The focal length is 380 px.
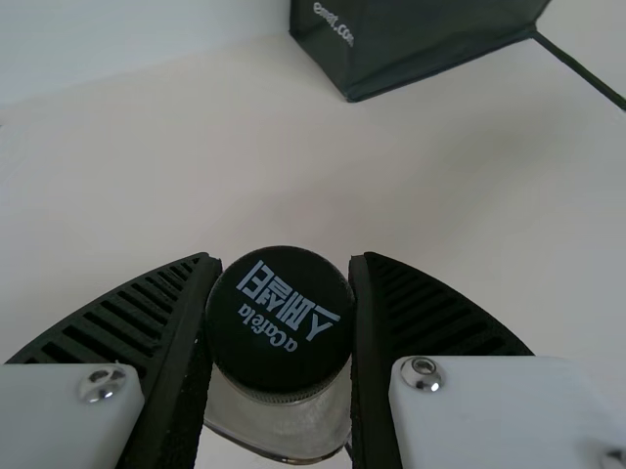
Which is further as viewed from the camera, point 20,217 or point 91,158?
point 91,158

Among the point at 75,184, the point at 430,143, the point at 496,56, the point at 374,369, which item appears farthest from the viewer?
the point at 496,56

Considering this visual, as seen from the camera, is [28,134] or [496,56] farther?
[496,56]

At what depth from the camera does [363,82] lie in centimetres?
38.4

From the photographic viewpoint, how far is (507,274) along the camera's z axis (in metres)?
0.312

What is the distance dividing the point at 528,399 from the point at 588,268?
32.5 centimetres

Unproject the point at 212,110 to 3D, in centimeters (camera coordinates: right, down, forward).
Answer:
(-9.7, -11.4, 37.0)

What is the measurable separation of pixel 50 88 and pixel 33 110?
0.088ft

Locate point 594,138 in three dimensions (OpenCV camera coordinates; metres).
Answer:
(0.296, -0.095, 0.397)

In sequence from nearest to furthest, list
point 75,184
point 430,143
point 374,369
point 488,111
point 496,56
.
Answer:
point 374,369, point 75,184, point 430,143, point 488,111, point 496,56

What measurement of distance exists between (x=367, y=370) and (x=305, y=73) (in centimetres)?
38.2

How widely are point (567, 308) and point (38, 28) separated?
0.491 meters

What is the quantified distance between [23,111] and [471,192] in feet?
1.377

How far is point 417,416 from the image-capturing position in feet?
0.202

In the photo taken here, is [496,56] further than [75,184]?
Yes

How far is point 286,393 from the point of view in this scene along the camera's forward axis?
91 millimetres

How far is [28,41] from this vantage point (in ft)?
1.049

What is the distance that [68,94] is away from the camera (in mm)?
364

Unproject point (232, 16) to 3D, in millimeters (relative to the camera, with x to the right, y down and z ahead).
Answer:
(-84, -221, 393)

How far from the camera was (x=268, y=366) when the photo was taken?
9.1 centimetres

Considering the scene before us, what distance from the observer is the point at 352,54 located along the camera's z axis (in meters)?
0.360

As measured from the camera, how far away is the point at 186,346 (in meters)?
0.084

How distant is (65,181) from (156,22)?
0.173m
